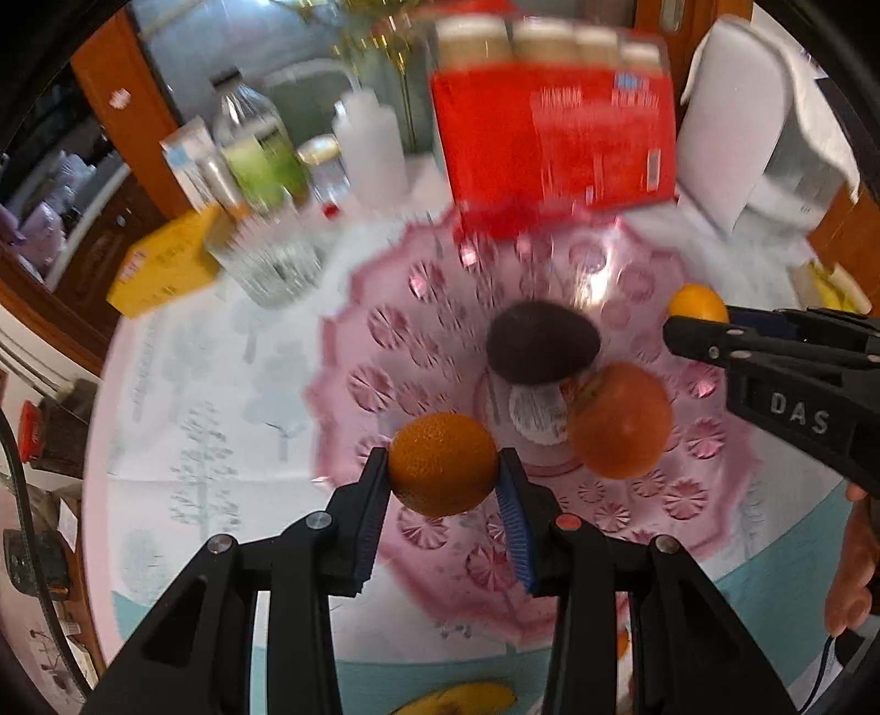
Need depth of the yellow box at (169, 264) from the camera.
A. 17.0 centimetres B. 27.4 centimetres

B.

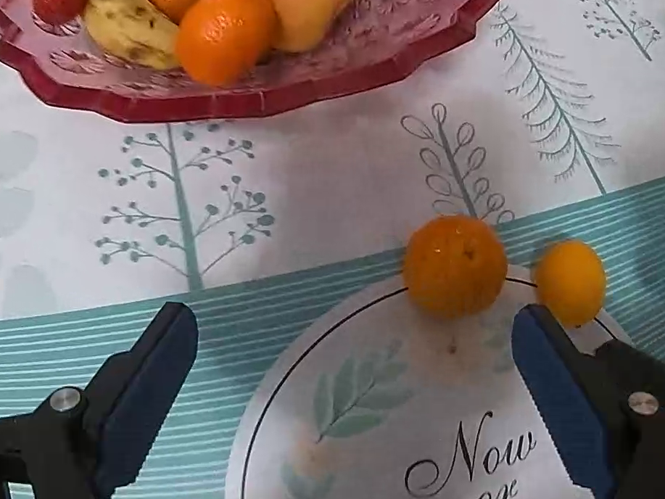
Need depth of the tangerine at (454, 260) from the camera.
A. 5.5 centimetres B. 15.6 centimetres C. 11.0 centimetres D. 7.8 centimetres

B.

